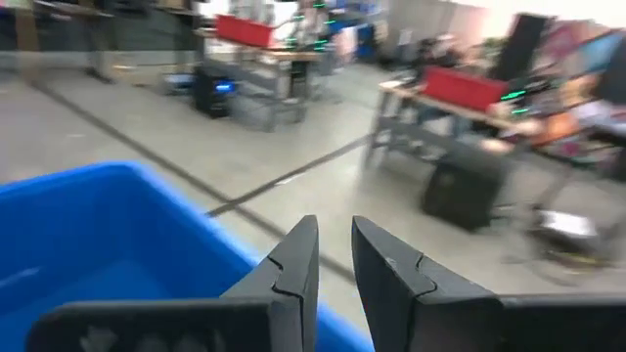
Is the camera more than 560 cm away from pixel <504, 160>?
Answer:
no
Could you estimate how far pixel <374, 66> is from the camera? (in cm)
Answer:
609.0
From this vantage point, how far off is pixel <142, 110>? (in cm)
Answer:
359.4
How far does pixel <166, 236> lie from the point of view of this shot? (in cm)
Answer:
48.0
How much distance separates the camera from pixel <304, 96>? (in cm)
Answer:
392.7
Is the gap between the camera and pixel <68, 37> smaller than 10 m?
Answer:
yes
